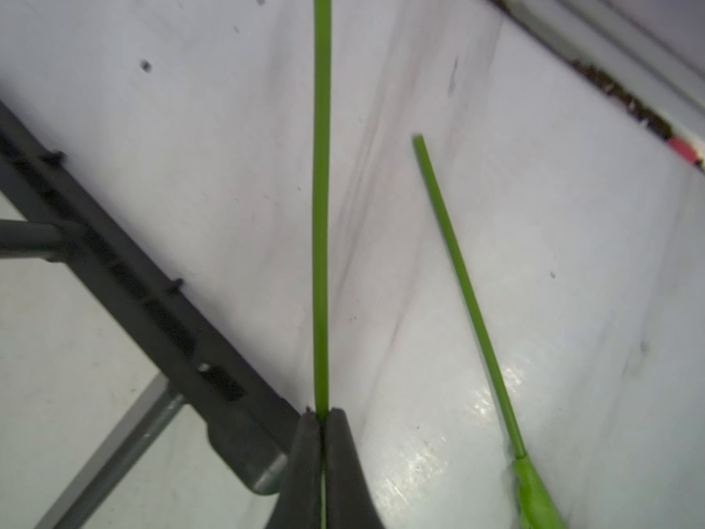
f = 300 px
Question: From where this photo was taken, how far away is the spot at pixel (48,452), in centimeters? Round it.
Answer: 17 centimeters

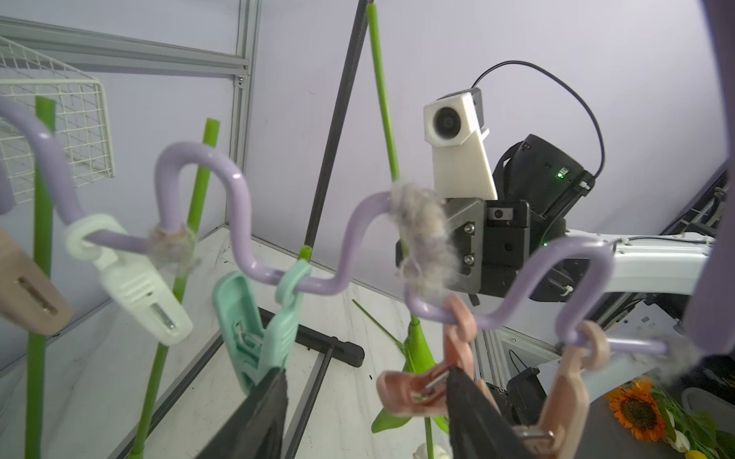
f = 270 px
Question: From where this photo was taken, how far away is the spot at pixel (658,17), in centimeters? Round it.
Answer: 46 centimeters

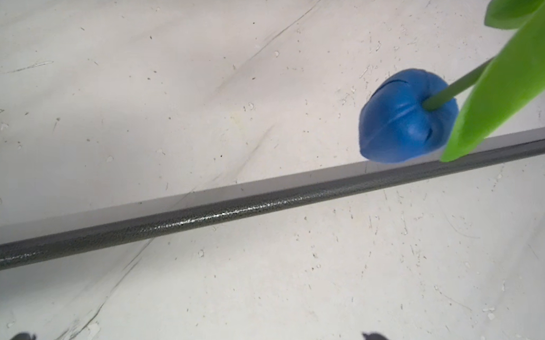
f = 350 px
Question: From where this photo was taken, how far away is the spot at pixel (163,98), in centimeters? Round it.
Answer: 25 centimeters

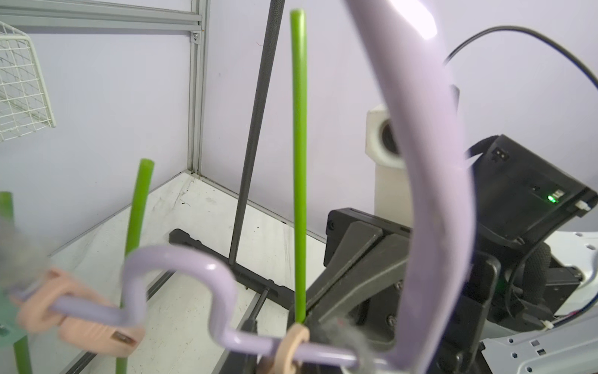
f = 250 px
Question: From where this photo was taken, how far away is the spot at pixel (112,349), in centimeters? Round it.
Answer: 8 centimeters

